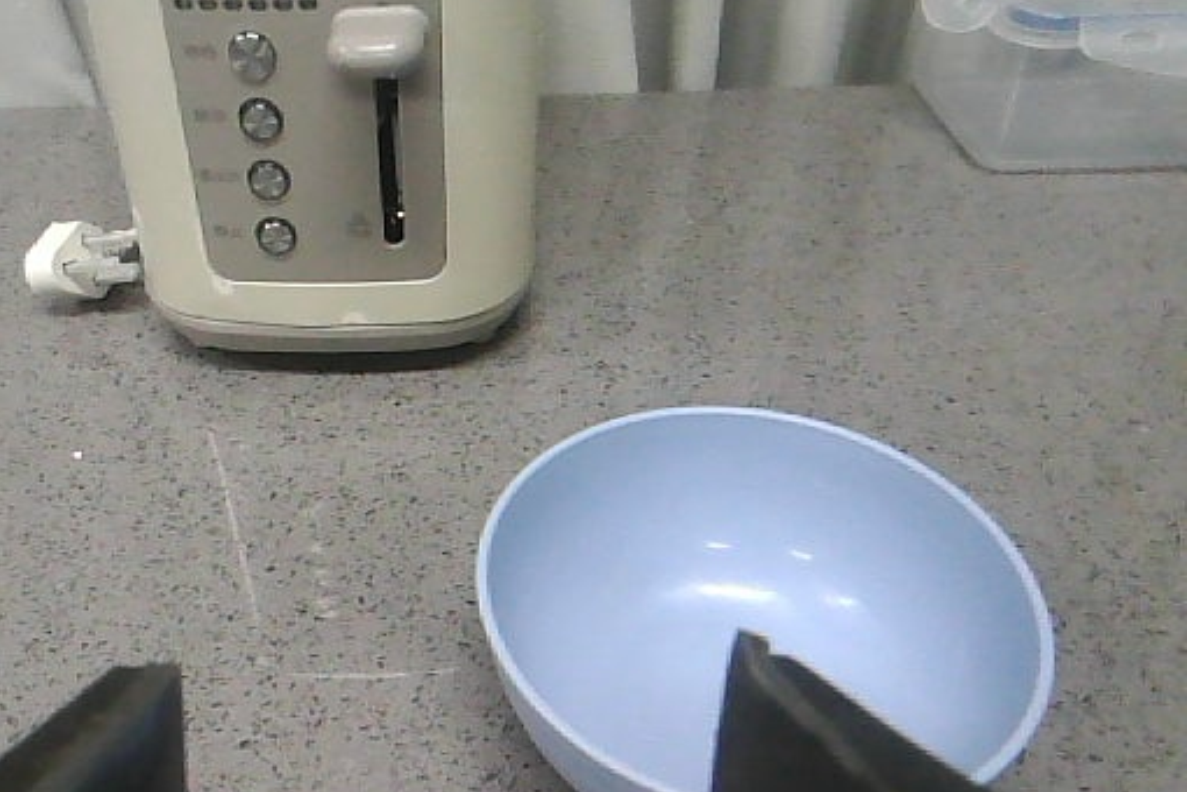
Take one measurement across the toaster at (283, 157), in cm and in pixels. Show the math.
Physical size ≈ 13.8 cm
Endpoints: (119, 157), (534, 157)
Size in pixels = 534 - 119 = 415 px
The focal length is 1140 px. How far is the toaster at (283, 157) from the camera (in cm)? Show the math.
Depth = focal length · physical size / size in pixels = 1140 · 13.8 / 415 = 37.9 cm
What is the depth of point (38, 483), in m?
0.391
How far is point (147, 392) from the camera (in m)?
0.428
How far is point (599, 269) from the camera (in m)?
0.487
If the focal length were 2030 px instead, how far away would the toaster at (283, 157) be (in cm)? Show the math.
Depth = focal length · physical size / size in pixels = 2030 · 13.8 / 415 = 67.5 cm
